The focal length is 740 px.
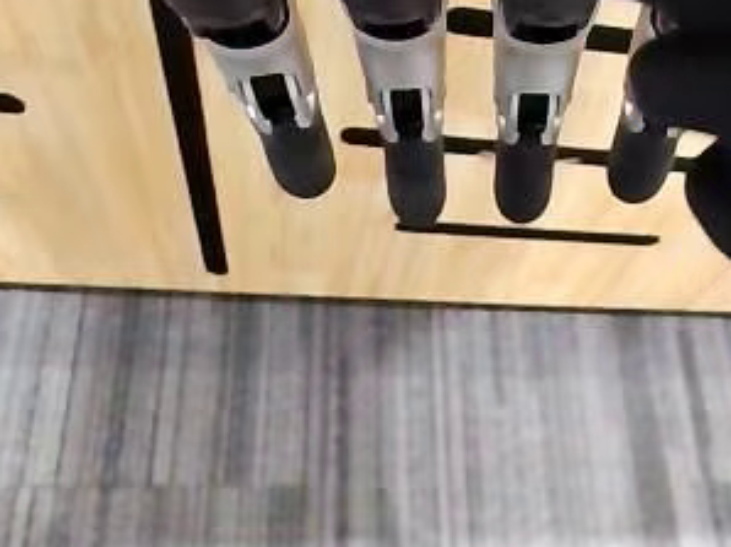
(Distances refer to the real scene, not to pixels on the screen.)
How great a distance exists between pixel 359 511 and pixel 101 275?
0.269 metres

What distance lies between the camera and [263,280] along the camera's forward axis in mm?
601

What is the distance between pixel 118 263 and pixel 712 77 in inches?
22.04

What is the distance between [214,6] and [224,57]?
2.5 centimetres

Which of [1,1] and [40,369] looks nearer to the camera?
[1,1]

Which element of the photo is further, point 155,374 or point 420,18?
point 155,374

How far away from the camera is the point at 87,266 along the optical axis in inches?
23.13

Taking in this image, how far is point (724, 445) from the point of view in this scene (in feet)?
2.181

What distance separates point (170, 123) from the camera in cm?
45.2

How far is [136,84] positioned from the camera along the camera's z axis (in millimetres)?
431

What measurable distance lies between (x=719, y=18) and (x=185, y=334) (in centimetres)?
65.3

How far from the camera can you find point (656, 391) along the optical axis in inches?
27.11

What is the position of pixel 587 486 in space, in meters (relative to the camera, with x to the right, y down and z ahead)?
(0.200, 0.192, 0.634)

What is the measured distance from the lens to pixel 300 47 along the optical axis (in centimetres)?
13.5

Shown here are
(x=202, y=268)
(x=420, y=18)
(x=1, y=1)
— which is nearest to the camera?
(x=420, y=18)

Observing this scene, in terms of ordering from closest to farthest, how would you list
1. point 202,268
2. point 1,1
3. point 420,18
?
point 420,18
point 1,1
point 202,268

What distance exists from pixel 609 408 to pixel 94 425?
452 millimetres

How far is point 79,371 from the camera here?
659mm

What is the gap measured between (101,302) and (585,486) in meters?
0.455

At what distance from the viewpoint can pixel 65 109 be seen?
0.448 metres

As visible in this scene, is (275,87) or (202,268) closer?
(275,87)

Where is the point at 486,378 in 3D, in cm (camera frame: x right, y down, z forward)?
(11.3, 9.8, 68.1)

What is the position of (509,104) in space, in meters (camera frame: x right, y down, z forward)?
(0.030, -0.034, 0.157)
